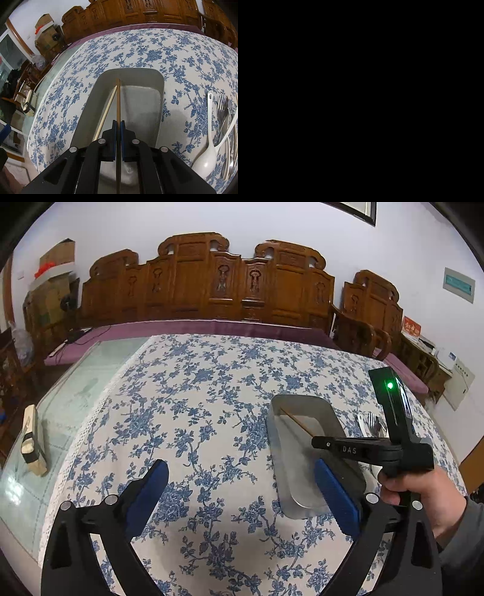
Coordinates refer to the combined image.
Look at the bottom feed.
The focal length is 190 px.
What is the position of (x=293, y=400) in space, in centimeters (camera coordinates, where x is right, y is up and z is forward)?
(9.8, 1.3, 34.9)

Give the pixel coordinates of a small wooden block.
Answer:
(31, 444)

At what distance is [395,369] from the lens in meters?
0.908

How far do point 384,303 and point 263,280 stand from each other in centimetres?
108.5

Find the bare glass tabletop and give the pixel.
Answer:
[75,399]

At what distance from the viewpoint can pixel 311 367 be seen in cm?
54.5

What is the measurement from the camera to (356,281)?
1019 millimetres

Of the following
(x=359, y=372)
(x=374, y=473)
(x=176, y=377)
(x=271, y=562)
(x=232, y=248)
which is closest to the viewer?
(x=271, y=562)

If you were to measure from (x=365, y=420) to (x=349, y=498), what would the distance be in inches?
16.10

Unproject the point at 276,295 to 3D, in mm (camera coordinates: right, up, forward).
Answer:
(244, 792, 1121)

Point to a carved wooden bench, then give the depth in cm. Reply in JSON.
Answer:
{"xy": [211, 287], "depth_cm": 108.3}

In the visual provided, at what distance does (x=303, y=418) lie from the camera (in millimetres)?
370

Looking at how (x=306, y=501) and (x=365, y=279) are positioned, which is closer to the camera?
(x=306, y=501)

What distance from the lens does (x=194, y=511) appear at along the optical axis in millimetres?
220

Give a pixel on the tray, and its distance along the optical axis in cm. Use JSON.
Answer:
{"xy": [302, 400], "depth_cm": 34.9}

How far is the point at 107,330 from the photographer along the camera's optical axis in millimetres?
1032

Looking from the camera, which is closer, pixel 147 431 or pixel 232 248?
pixel 147 431

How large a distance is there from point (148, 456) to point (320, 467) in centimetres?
26.9

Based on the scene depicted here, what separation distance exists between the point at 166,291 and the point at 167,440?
4.118 feet

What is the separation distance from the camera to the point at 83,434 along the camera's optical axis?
27.8 cm

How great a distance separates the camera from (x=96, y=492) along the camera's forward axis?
20.5cm
